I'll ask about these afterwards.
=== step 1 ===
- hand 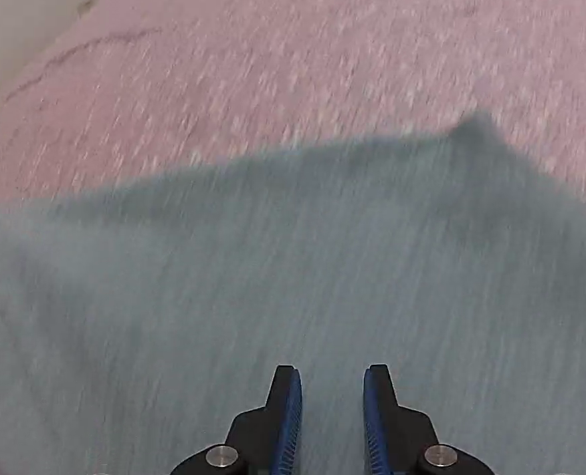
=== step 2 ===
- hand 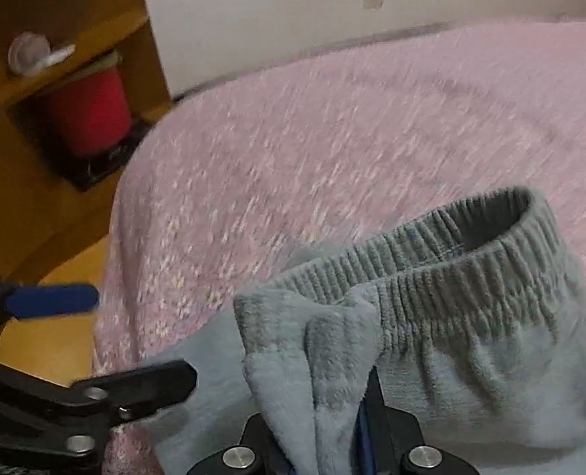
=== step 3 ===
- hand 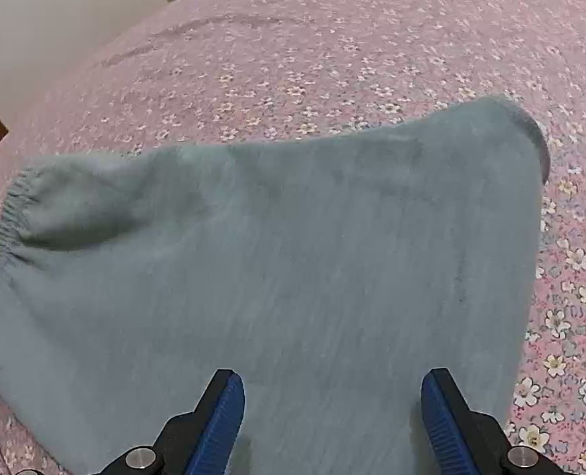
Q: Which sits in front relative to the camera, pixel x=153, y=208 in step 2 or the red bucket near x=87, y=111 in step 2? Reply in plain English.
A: Pixel x=153, y=208 in step 2 is closer to the camera.
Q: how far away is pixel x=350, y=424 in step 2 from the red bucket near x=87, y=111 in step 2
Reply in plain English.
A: Looks like 938 millimeters.
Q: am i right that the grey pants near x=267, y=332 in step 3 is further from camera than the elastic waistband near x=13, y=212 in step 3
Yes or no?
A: no
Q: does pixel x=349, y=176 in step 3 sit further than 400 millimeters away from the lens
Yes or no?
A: no
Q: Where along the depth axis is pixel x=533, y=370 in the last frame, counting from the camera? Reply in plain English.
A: Looks like 117 millimeters.
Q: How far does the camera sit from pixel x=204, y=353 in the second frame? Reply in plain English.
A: It's 176 millimeters away.
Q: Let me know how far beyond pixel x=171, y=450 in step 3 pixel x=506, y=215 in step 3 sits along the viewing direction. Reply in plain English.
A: I'd say 66 millimeters.
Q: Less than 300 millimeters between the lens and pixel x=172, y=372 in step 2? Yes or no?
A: yes
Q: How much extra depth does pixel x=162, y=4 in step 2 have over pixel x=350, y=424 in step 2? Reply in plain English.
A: Approximately 941 millimeters.
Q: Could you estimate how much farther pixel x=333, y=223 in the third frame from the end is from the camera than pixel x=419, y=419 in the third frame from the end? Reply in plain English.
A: It's 65 millimeters deeper.
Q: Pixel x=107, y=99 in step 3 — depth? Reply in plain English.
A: Pixel x=107, y=99 in step 3 sits about 328 millimeters away.
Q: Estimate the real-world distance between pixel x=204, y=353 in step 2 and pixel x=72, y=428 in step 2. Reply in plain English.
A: About 86 millimeters apart.
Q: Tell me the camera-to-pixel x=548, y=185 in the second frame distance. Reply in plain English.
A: Its depth is about 219 millimeters.
